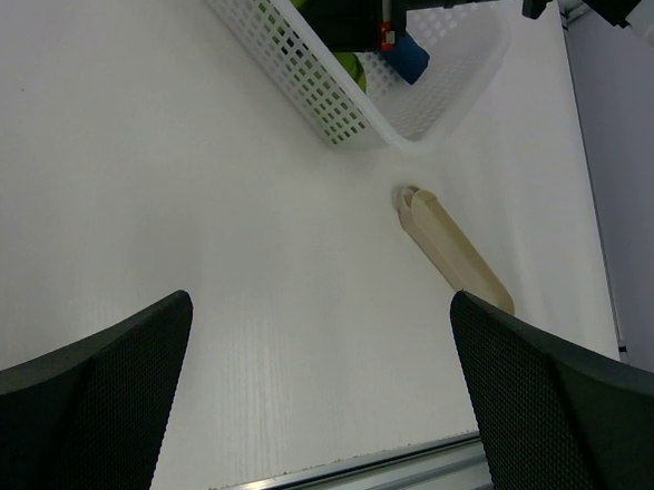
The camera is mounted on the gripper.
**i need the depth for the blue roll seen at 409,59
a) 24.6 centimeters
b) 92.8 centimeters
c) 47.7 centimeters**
c)

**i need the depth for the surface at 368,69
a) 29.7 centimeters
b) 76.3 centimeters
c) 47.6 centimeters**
c)

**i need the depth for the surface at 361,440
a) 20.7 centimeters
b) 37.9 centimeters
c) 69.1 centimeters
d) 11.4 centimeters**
b)

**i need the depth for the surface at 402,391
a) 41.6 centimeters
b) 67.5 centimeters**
a)

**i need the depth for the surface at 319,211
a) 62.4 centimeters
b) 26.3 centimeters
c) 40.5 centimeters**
c)

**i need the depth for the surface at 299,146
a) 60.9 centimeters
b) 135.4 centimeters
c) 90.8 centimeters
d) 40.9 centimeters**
d)

